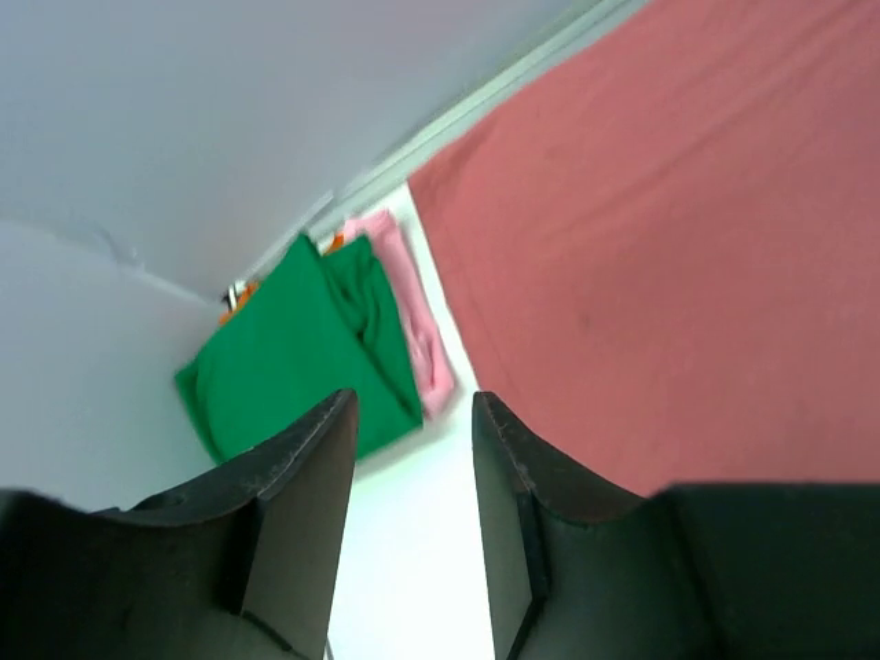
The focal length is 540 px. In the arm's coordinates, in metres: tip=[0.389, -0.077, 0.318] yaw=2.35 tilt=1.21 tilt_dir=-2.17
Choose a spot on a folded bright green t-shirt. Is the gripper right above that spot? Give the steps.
Folded bright green t-shirt: at (290, 358)
Going straight down, the gripper lands at: (604, 460)
Gap right in the picture ≈ -0.275 m
Gap up in the picture ≈ 0.099 m
Picture right, in the arm's axes = (cos(yaw), sin(yaw)) = (cos(2.35), sin(2.35)) = (-0.703, 0.711)
Picture up, in the arm's axes = (-sin(yaw), cos(yaw)) = (-0.711, -0.703)
Move = gap right × picture right + gap up × picture up = -0.275 × (-0.703, 0.711) + 0.099 × (-0.711, -0.703) = (0.123, -0.265) m
Goal = tip + move = (0.389, -0.077) + (0.123, -0.265) = (0.512, -0.342) m
Distance to move = √(0.123² + (-0.265)²) = 0.292 m
Lined up (within 0.02 m)? 0.292 ≥ 0.02, so no
